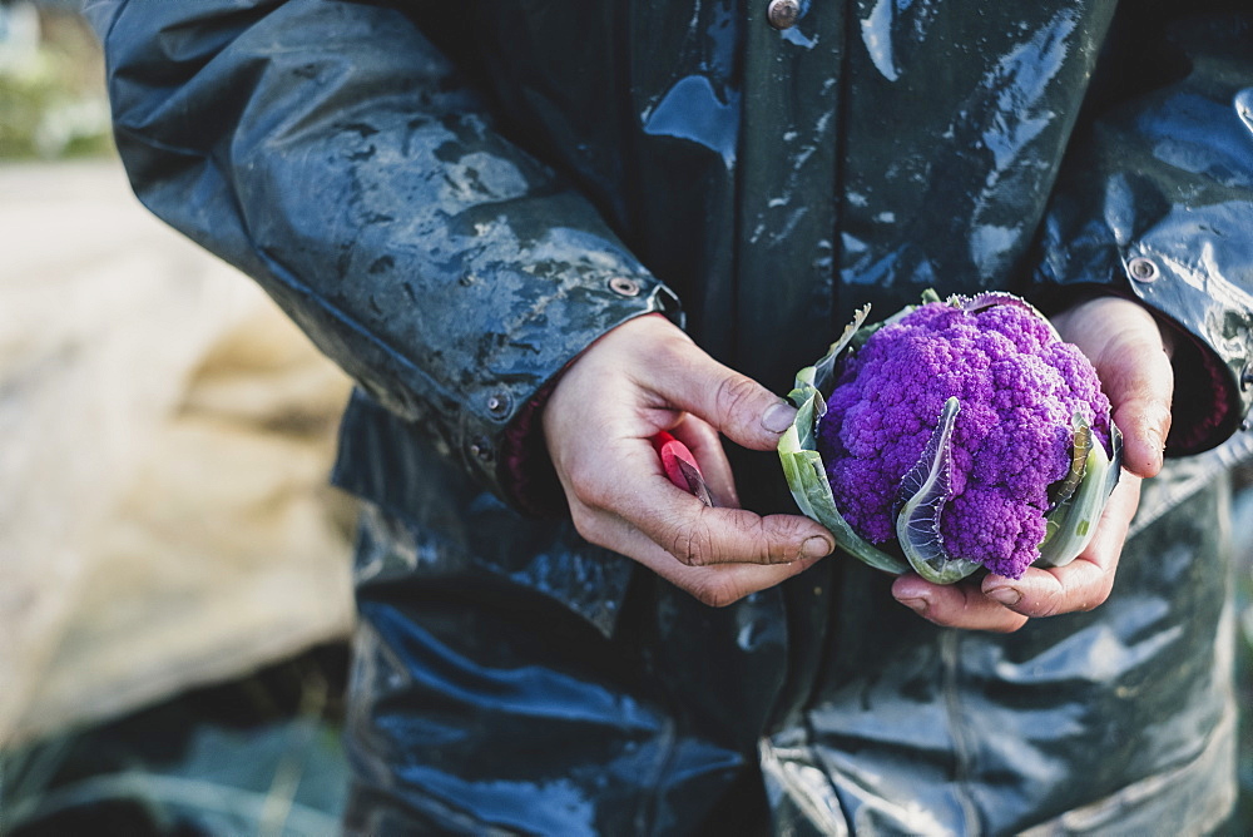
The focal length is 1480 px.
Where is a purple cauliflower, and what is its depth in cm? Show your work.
Pixel: (959, 439)
Edges: (781, 444), (1117, 441)
Size in the image = √((1117 − 781)² + (444 − 441)²) = 336 px
Physical size ≈ 12.5 cm
Distance from the camera = focal length × physical size / size in the image = 1480 × 12.5 / 336 = 55.1 cm
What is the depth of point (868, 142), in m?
0.59
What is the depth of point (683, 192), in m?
0.61
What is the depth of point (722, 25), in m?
0.58
